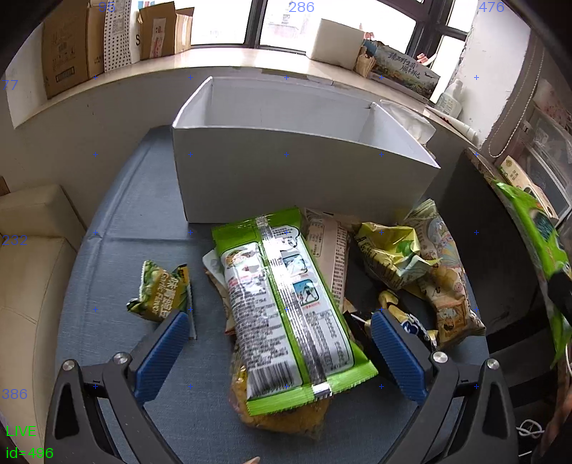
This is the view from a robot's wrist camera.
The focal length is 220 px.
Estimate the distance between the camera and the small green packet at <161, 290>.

16.1 cm from the camera.

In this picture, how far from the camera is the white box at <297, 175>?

Maybe 19.9 cm.

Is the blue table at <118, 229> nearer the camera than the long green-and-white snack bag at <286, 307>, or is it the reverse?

The closer one is the long green-and-white snack bag.

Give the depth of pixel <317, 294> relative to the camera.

13.6 cm or so.

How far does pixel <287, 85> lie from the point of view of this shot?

28.1 cm.

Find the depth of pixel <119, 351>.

Estimated at 14.4 cm.

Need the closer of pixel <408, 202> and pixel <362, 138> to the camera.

Pretty sure it's pixel <408, 202>.

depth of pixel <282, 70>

I'd say 31.5 cm.

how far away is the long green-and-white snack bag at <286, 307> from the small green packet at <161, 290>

Straight line: 10.7 cm.

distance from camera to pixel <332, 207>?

Close to 24.3 cm.

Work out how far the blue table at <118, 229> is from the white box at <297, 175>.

~22.0 cm

